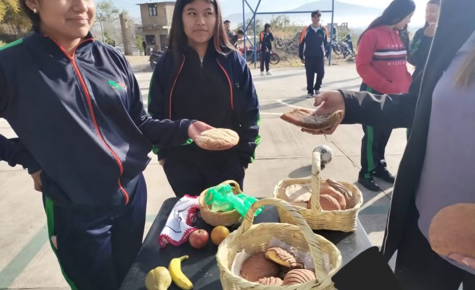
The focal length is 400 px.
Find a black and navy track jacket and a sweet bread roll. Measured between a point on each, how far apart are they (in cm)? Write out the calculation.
Black and navy track jacket: at (237, 95), depth ≈ 174.8 cm
Sweet bread roll: at (312, 119), depth ≈ 134.9 cm
Difference in the image plane ≈ 28.3 cm
Depth difference = 174.8 − 134.9 = 39.9 cm
Straight-line distance = √(difference in the image plane² + depth difference²) = √(28.3² + 39.9²) = 48.9 cm
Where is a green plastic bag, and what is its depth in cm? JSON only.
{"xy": [229, 200], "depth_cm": 135.2}
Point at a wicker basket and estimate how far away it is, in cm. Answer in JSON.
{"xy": [316, 209], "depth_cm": 124.3}
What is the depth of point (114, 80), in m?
1.32
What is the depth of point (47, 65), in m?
1.19
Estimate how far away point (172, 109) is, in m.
1.72
